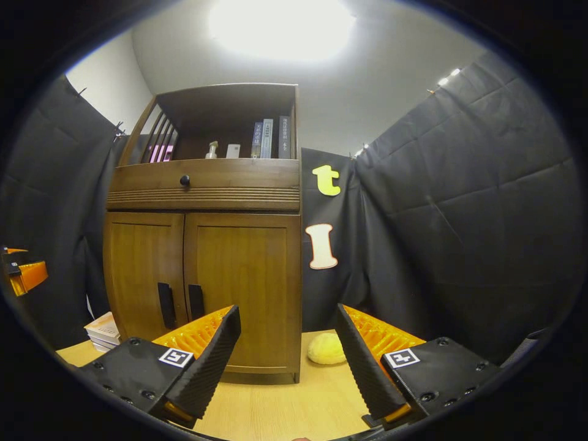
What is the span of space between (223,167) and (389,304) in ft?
3.545

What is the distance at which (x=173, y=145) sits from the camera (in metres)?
0.770

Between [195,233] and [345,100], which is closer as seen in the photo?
[195,233]

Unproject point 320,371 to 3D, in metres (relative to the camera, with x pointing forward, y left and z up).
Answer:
(0.511, -0.102, -0.620)

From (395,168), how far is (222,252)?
103.0 centimetres

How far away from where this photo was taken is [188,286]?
40.1 cm

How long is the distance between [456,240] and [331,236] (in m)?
0.857

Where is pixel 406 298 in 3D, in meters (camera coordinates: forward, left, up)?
(0.822, -0.582, -0.450)

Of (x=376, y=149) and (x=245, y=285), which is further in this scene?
(x=376, y=149)

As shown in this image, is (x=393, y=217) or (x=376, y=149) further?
(x=376, y=149)

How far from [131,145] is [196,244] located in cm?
48.5

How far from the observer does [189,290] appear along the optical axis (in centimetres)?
38.6

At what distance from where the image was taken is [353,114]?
132.3 centimetres

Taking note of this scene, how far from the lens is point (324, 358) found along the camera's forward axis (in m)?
0.546

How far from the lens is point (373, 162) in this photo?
49.05 inches

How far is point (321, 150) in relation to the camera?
1.630 m

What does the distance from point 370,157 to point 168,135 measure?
1291mm

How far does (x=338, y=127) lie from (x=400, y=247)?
1.192 meters

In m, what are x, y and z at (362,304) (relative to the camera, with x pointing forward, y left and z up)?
(1.116, -0.450, -0.610)

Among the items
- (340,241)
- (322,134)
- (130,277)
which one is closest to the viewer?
(130,277)

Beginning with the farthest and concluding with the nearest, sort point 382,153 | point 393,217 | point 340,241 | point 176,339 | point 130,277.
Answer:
point 340,241 > point 382,153 > point 393,217 > point 130,277 > point 176,339

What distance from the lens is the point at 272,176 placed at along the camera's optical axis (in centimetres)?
48.1

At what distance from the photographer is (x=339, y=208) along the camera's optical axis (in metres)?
1.398
